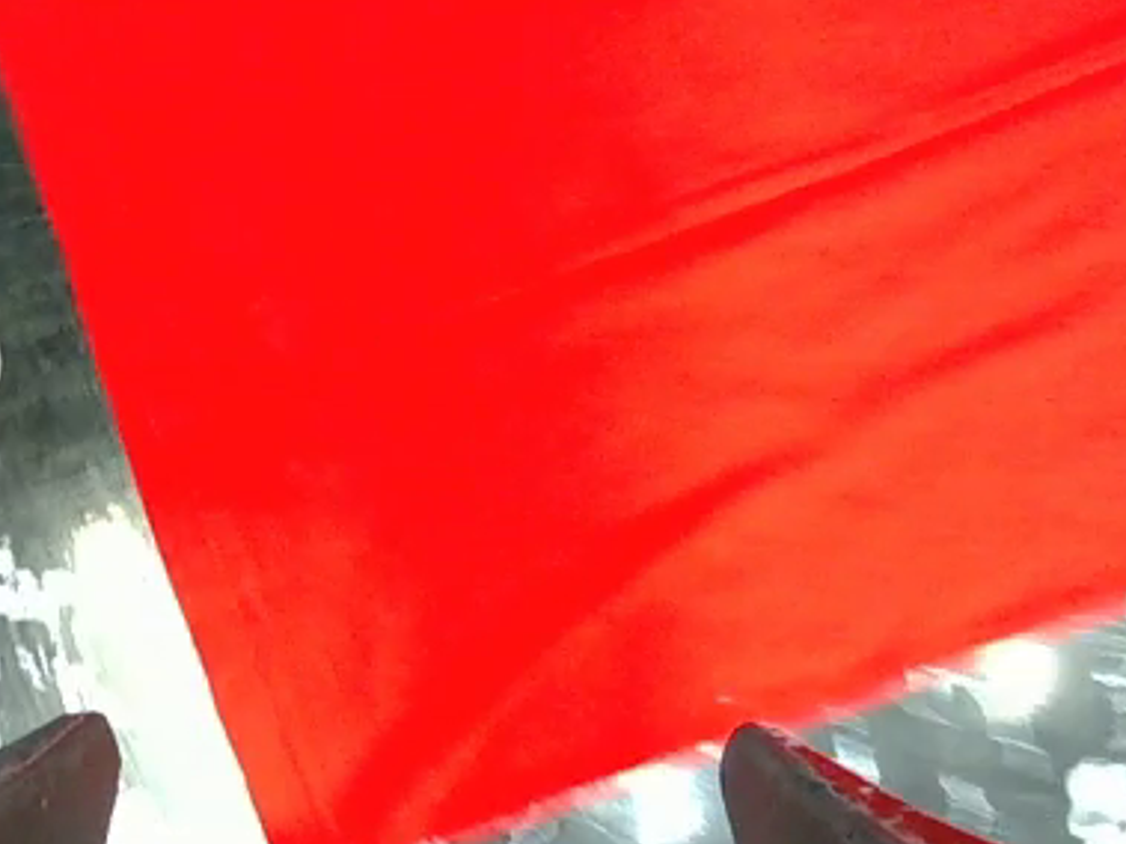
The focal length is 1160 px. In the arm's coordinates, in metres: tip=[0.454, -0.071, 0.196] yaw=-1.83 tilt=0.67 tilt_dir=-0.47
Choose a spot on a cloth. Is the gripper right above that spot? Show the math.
Cloth: pixel (675, 304)
Spot straight below the gripper: (320, 531)
Error right in the picture ≈ 0.098 m
Error up in the picture ≈ 0.063 m
Picture right, in the arm's axes = (cos(yaw), sin(yaw)) = (cos(-1.83), sin(-1.83)) = (-0.256, -0.967)
Picture up, in the arm's axes = (-sin(yaw), cos(yaw)) = (0.967, -0.256)
Move = error right × picture right + error up × picture up = 0.098 × (-0.256, -0.967) + 0.063 × (0.967, -0.256) = (0.036, -0.111) m
Target = tip + move = (0.454, -0.071) + (0.036, -0.111) = (0.490, -0.182) m
Length of the move = √(0.036² + (-0.111)²) = 0.117 m
Lined up (within 0.02 m)? 0.117 ≥ 0.02, so no
